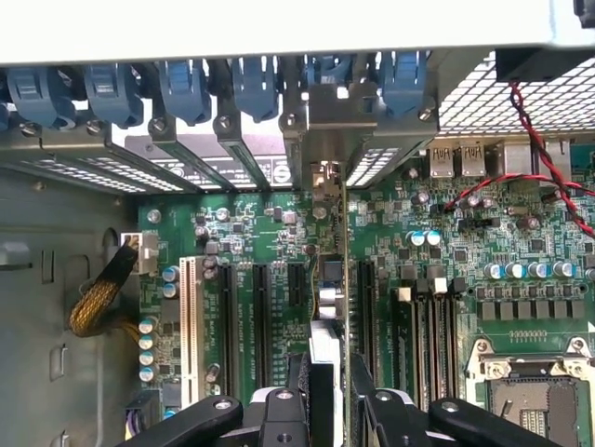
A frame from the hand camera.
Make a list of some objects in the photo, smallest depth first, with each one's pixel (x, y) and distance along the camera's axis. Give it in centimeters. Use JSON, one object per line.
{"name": "blue plastic clip", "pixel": [403, 82], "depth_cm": 9.7}
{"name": "blue plastic clip", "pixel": [183, 86], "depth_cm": 9.9}
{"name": "blue plastic clip", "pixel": [40, 95], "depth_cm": 9.9}
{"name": "blue plastic clip", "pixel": [112, 89], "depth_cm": 9.9}
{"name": "blue plastic clip", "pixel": [256, 93], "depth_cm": 10.0}
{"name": "blue plastic clip", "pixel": [322, 69], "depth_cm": 10.2}
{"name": "green motherboard", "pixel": [492, 306], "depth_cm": 21.2}

